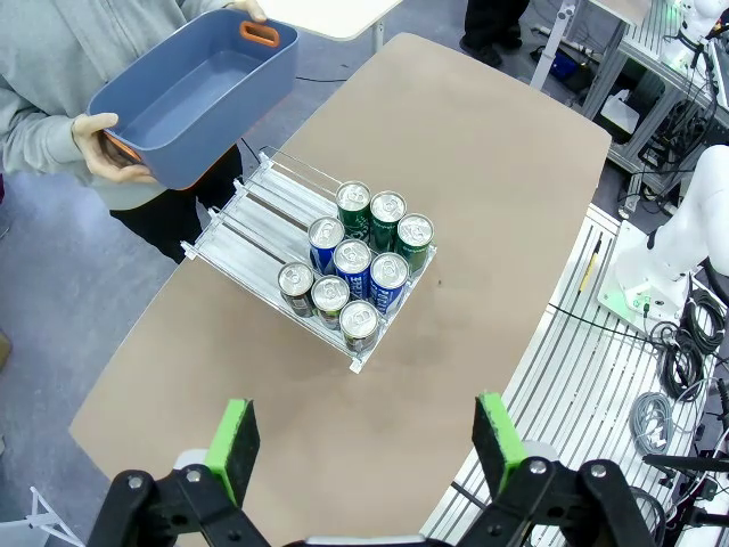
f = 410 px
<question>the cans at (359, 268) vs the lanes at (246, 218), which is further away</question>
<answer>The lanes.</answer>
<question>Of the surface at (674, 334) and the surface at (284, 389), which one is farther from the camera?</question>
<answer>The surface at (674, 334).</answer>
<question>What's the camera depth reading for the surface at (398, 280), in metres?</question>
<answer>0.542 m.</answer>
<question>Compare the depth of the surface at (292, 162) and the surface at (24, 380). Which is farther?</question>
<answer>The surface at (24, 380).</answer>
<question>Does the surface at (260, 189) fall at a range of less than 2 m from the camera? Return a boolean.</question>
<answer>True</answer>
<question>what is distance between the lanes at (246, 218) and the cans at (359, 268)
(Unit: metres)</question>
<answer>0.293 m.</answer>
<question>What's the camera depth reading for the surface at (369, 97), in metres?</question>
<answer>0.838 m.</answer>
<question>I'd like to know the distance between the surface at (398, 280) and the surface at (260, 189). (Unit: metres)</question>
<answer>0.361 m.</answer>
